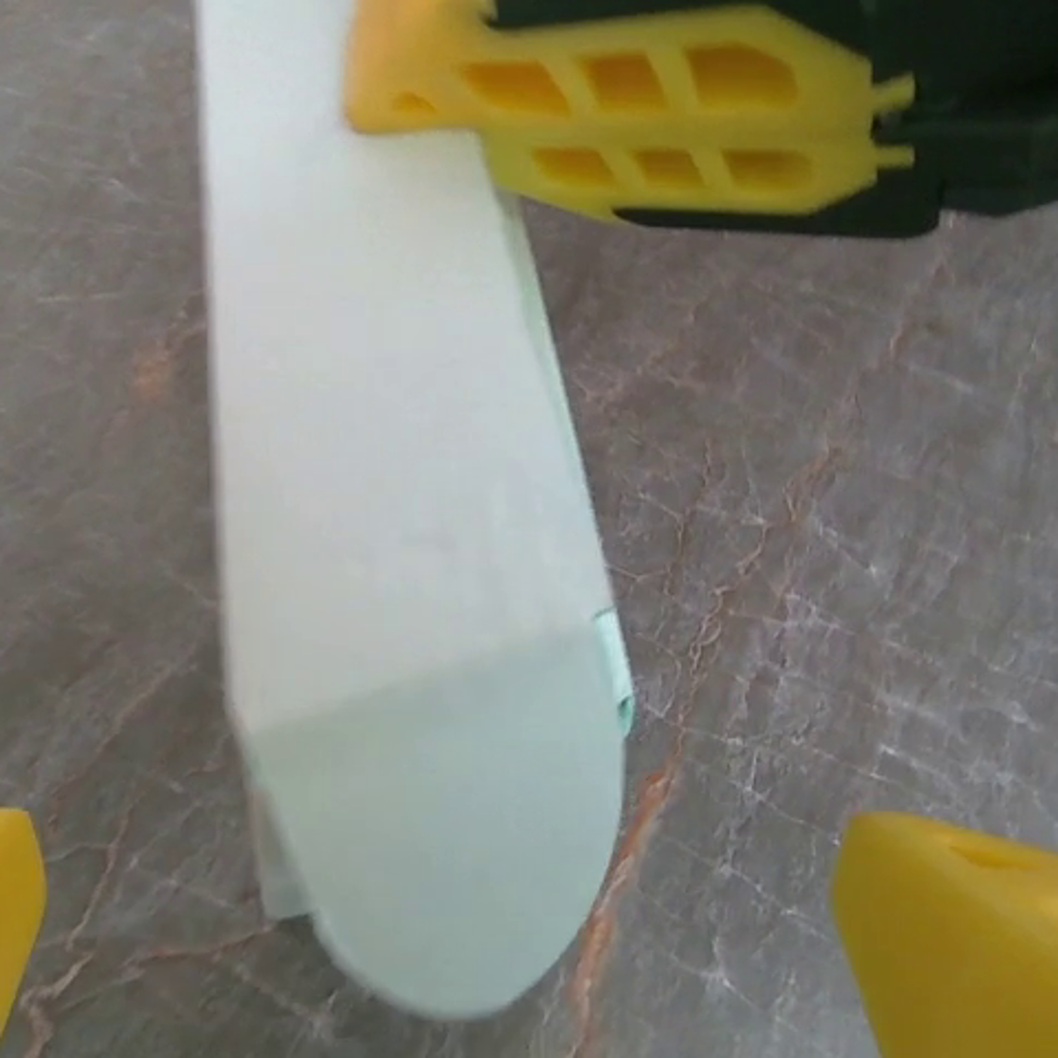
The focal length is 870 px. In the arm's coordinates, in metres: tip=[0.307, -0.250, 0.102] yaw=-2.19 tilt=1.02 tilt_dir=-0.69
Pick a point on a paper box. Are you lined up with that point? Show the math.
Paper box: pixel (393, 552)
Where the gripper would land if it went straight down: (436, 851)
Gap right in the image ≈ -0.006 m
Gap up in the image ≈ 0.024 m
Image right, in the arm's axes = (cos(yaw), sin(yaw)) = (cos(-2.19), sin(-2.19)) = (-0.580, -0.814)
Image up, in the arm's axes = (-sin(yaw), cos(yaw)) = (0.814, -0.580)
Move = gap right × image right + gap up × image up = -0.006 × (-0.580, -0.814) + 0.024 × (0.814, -0.580) = (0.023, -0.009) m
Goal = tip + move = (0.307, -0.250) + (0.023, -0.009) = (0.330, -0.259) m
Length of the move = √(0.023² + (-0.009)²) = 0.025 m
Lined up (within 0.02 m)? 0.025 ≥ 0.02, so no
